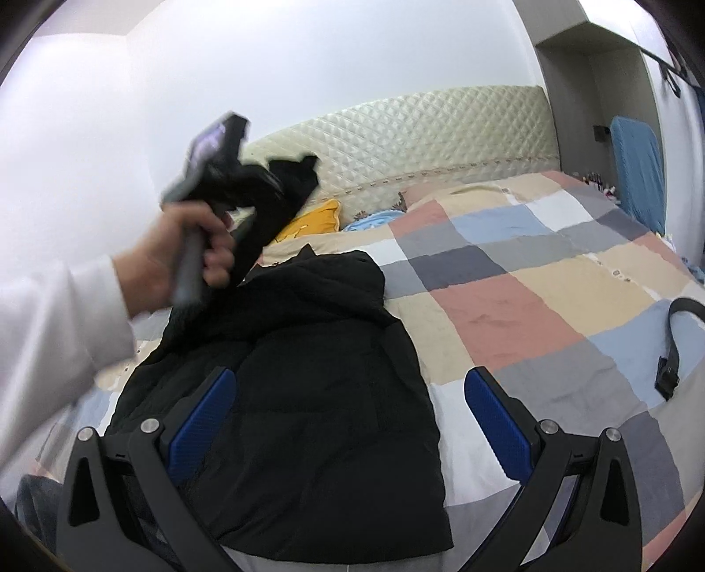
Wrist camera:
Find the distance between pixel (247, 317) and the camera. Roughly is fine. 45 centimeters
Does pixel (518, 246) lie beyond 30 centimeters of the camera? Yes
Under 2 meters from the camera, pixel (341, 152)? Yes
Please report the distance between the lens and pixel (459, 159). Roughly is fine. 96 centimeters
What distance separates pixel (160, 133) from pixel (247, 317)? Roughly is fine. 154 centimeters
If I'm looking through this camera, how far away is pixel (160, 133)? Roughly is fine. 114 centimeters
